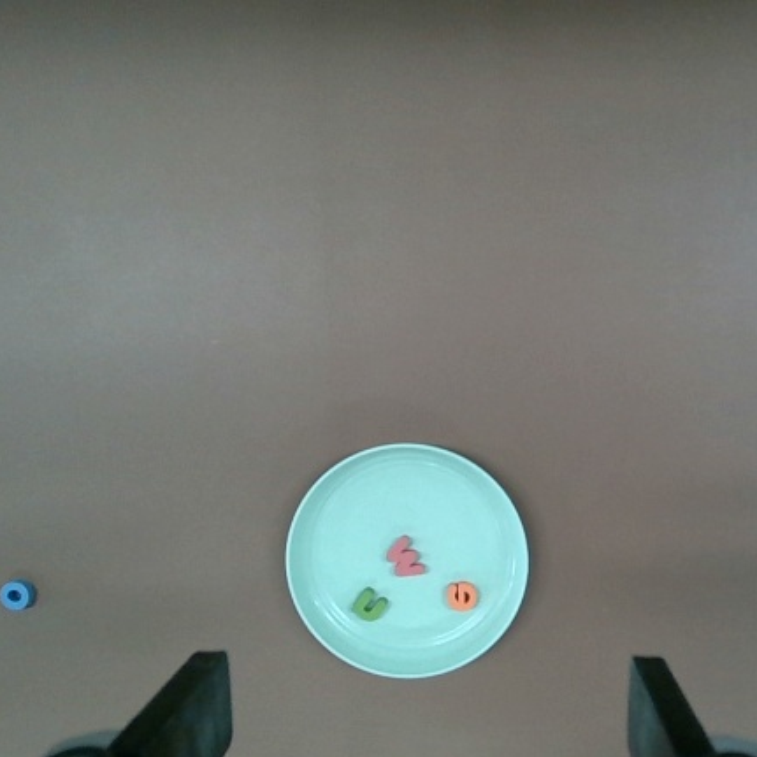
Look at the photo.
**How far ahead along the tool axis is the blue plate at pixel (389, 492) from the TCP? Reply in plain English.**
Looking down the gripper's axis, the fingertips are behind the blue plate by 40.3 centimetres.

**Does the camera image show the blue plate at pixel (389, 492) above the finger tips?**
Yes.

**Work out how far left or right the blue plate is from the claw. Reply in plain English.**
The arm's lateral step to align the jaws with the blue plate is 6.2 centimetres to the left.

